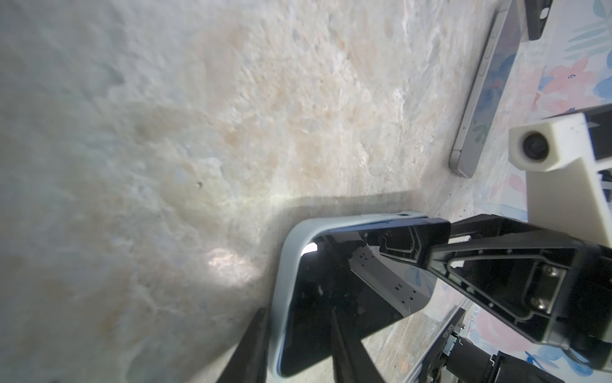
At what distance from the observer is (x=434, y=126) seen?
0.554 ft

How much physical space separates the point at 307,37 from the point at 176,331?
0.11m

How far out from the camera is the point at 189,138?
0.06 meters

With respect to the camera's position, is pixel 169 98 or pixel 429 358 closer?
pixel 169 98

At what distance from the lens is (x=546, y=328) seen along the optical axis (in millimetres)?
130

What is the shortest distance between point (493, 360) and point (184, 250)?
528 millimetres

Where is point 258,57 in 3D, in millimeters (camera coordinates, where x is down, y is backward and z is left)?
(-43, -70, 14)

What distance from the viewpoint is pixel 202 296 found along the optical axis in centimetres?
7.7

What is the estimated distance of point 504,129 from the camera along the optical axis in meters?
0.33

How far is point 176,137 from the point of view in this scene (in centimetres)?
6.1

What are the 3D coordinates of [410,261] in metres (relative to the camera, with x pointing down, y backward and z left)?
(0.042, -0.147, -0.076)

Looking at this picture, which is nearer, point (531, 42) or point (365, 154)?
point (365, 154)

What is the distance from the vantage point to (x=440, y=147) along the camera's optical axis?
0.19m

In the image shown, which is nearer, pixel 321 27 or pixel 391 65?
pixel 321 27

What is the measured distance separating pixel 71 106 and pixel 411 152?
171mm

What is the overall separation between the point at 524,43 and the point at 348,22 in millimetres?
366

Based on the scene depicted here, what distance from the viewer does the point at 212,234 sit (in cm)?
7.4

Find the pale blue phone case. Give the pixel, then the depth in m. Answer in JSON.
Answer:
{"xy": [281, 281], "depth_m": 0.092}
